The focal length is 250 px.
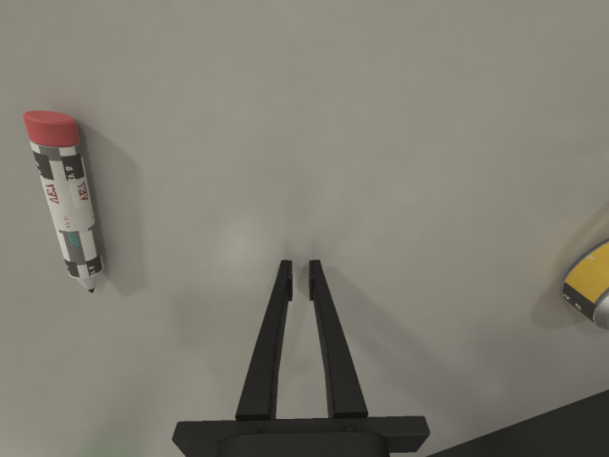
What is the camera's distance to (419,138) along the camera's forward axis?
5.39 inches

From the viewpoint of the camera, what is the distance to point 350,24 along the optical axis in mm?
108

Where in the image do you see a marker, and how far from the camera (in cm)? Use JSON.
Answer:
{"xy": [66, 191], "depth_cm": 12.3}

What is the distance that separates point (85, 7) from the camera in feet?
0.325

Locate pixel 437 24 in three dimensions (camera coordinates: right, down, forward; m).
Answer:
(0.059, -0.091, 0.110)

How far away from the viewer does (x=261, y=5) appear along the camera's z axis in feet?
0.336

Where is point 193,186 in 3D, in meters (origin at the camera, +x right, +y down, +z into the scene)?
(-0.064, -0.024, 0.142)

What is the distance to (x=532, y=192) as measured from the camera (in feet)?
0.529

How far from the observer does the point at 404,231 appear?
17.1 centimetres

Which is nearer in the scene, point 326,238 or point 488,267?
point 326,238

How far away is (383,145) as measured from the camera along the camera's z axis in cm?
13.7

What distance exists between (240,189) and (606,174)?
232 mm

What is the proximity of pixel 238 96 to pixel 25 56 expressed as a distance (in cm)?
8.9

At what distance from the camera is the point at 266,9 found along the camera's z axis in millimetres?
103

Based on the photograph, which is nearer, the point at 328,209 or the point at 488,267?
the point at 328,209

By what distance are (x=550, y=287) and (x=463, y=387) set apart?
0.571ft

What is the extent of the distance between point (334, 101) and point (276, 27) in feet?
0.130

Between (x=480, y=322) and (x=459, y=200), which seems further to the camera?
(x=480, y=322)
